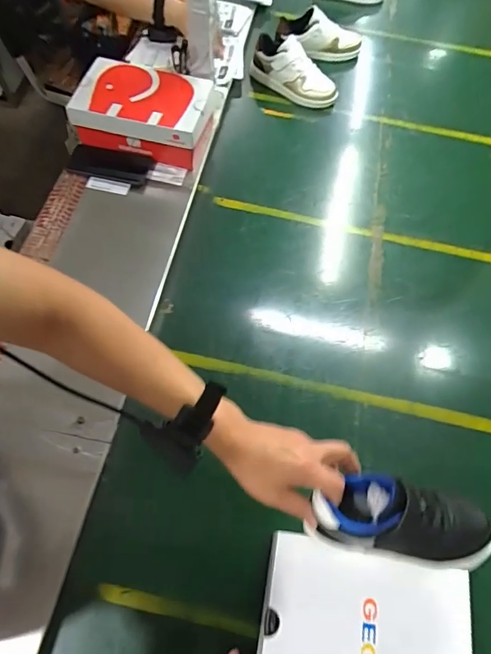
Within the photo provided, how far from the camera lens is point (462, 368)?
798mm

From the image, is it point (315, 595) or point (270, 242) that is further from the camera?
point (270, 242)

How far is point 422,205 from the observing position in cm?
98.9

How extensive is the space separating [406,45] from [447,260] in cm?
70.7

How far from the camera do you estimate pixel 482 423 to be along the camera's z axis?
697mm

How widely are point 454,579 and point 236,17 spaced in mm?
1302

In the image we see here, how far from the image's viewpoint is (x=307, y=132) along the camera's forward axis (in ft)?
3.22

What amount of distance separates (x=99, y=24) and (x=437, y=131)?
0.88 m

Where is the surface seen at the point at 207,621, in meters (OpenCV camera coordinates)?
(-0.050, 0.385, 0.565)

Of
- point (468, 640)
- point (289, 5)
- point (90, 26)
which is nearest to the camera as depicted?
point (468, 640)

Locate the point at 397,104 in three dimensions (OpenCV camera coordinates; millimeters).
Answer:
(380, -555, 1080)

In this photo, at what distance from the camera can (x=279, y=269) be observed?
2.658ft

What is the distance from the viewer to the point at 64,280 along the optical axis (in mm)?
398

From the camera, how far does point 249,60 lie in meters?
1.03

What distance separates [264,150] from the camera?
99.7 cm

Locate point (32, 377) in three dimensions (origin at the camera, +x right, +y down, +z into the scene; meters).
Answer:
(-0.333, 0.079, 0.678)

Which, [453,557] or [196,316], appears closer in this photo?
[453,557]

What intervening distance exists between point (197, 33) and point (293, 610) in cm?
92.5

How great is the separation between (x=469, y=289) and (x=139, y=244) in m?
0.64

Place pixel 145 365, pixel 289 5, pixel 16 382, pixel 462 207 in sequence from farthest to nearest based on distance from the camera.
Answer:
pixel 289 5 > pixel 462 207 > pixel 16 382 > pixel 145 365

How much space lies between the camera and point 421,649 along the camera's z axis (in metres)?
0.48

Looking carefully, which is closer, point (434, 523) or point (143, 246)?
point (434, 523)

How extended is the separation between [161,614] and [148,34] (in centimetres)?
118.1
